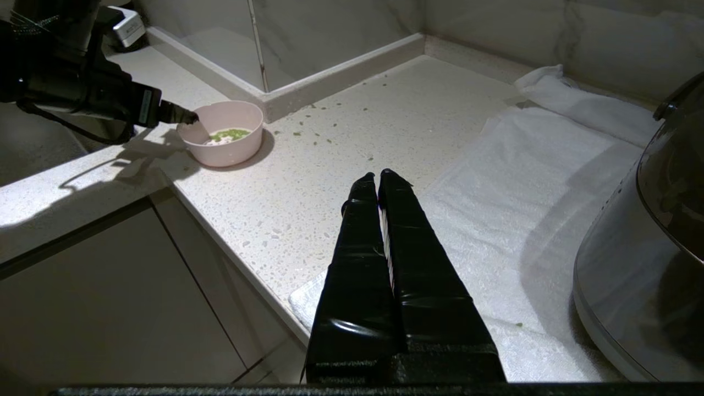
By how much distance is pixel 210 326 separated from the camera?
786 millimetres

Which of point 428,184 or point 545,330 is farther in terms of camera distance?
point 428,184

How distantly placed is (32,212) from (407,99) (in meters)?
0.564

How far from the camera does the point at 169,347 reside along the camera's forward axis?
0.728 m

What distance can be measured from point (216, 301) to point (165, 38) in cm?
56.5

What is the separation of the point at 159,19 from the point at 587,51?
32.29 inches

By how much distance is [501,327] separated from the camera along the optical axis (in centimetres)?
31.9

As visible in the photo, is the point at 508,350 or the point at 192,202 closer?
the point at 508,350

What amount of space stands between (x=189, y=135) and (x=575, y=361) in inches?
20.51

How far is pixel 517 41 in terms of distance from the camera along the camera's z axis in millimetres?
641

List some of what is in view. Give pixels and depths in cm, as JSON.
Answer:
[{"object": "rice cooker", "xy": [649, 258], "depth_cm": 22.8}]

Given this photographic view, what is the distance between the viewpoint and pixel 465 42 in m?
0.717

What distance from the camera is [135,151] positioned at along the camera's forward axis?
1.758 feet

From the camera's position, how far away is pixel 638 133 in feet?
1.595

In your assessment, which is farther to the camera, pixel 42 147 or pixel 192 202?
pixel 42 147

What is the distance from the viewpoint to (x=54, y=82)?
0.343 meters

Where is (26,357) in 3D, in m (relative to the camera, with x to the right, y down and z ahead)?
(-0.486, 0.234, 0.535)

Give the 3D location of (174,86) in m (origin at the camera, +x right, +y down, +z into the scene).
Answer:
(-0.340, -0.218, 0.680)
